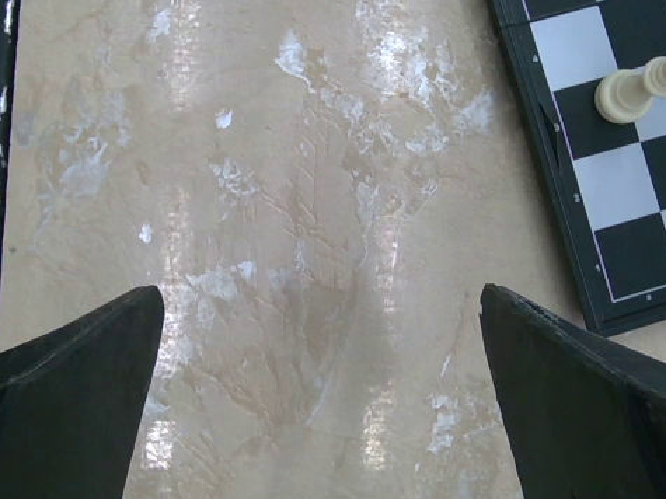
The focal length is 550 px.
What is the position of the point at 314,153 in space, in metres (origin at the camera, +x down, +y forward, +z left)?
(-0.049, 0.281, 0.009)

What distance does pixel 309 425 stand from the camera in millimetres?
280

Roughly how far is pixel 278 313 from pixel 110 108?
135 millimetres

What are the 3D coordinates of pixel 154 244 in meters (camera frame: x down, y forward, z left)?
(-0.003, 0.276, 0.090)

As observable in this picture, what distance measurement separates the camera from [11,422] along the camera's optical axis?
0.261 feet

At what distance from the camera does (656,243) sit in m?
0.269

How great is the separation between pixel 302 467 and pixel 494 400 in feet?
0.339

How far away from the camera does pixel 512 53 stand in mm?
267

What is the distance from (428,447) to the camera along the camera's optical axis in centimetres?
28.3

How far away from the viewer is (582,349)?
0.098m

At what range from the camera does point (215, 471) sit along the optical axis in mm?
277

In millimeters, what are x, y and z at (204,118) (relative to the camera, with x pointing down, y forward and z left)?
(-67, 278, 66)

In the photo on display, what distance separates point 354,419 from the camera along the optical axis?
0.281 m

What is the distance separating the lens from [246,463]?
0.278m

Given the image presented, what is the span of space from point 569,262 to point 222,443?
0.193 metres

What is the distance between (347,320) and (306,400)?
1.77 inches

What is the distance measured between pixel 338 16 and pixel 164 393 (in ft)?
0.695

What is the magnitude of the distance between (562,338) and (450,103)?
204mm
